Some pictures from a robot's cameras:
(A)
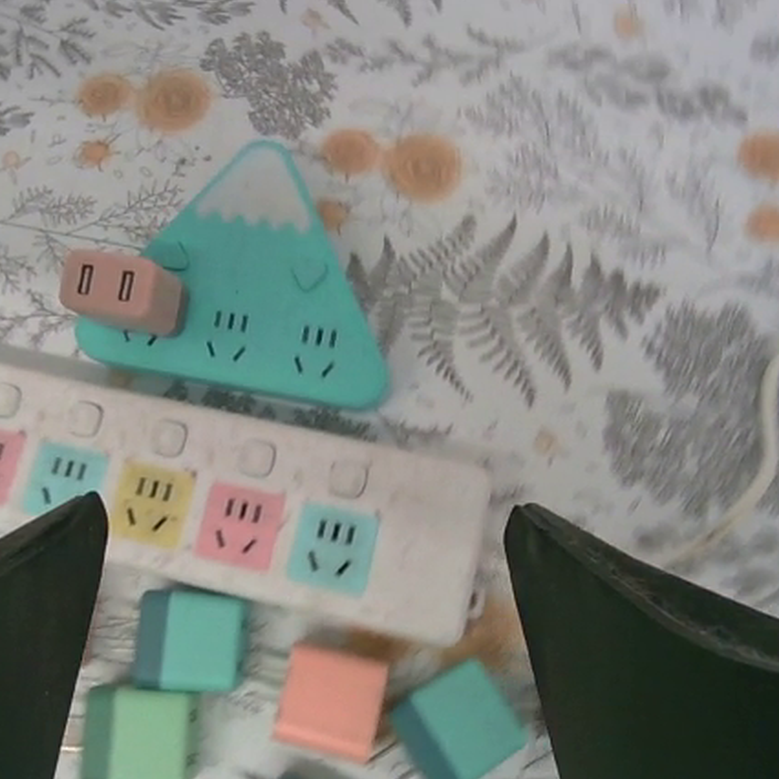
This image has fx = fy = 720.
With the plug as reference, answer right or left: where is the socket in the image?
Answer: right
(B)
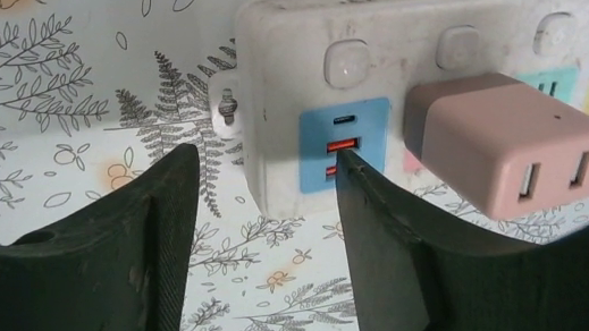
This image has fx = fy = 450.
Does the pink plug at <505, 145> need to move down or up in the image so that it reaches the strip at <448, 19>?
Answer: up
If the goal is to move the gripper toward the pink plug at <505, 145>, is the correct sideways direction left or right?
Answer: right
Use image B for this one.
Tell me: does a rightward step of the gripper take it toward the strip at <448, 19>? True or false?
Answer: true
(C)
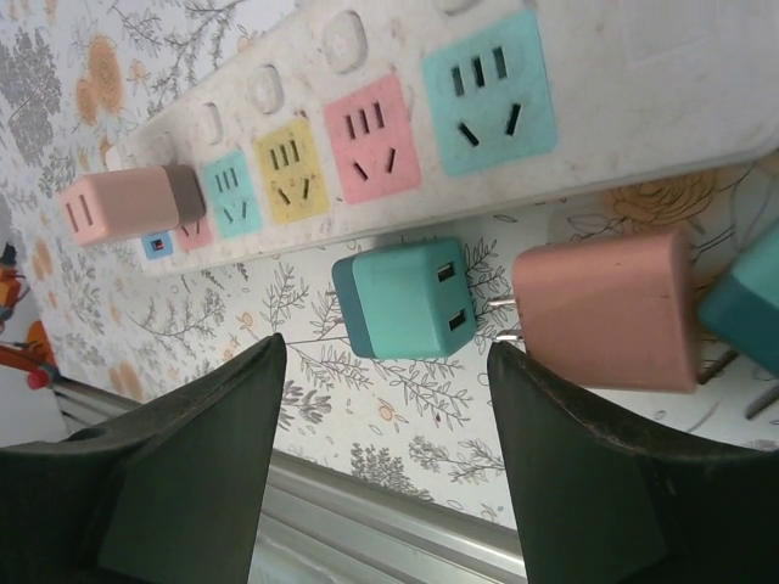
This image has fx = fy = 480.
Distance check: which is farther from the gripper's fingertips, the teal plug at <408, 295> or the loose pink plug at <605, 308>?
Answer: loose pink plug
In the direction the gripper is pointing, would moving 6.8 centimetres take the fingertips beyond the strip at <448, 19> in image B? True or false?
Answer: true
